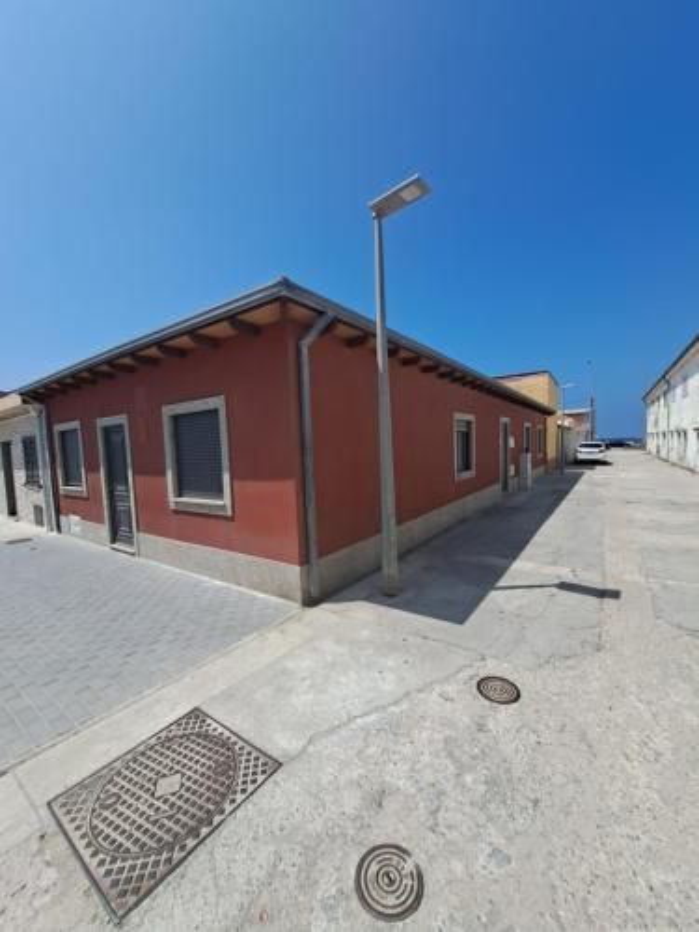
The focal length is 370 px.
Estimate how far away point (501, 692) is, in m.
2.707
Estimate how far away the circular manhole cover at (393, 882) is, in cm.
152.1
